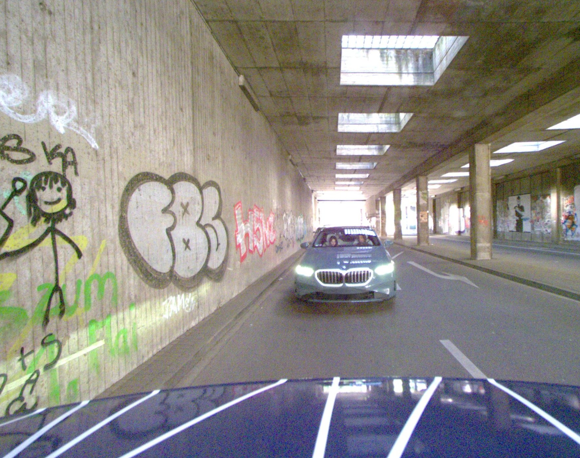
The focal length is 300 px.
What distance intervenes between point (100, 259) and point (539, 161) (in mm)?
20489

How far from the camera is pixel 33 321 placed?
2.41 metres

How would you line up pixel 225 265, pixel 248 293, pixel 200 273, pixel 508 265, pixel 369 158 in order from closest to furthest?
1. pixel 200 273
2. pixel 225 265
3. pixel 248 293
4. pixel 508 265
5. pixel 369 158

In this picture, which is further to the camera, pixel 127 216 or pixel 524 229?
pixel 524 229

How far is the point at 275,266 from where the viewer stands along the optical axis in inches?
431

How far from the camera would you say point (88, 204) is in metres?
2.93

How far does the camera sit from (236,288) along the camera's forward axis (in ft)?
22.1

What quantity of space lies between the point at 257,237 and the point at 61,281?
602cm

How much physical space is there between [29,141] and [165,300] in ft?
7.37

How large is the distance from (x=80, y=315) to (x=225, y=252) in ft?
11.0

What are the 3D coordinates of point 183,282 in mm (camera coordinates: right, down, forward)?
(-1425, 732, 4449)

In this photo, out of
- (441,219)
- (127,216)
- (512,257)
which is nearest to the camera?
(127,216)

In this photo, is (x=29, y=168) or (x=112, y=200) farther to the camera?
(x=112, y=200)

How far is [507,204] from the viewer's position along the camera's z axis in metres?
20.7

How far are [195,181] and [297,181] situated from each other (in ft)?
42.9

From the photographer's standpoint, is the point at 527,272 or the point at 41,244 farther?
the point at 527,272

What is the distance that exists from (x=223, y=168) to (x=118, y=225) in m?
3.02

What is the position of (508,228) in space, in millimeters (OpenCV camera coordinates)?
(16780, -57, 20646)

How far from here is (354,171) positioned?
18.5 meters

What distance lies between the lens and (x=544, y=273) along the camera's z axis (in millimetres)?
7373

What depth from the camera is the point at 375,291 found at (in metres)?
4.84

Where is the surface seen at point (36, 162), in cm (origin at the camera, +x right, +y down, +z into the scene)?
(-179, -48, 249)

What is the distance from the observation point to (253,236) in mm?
8188
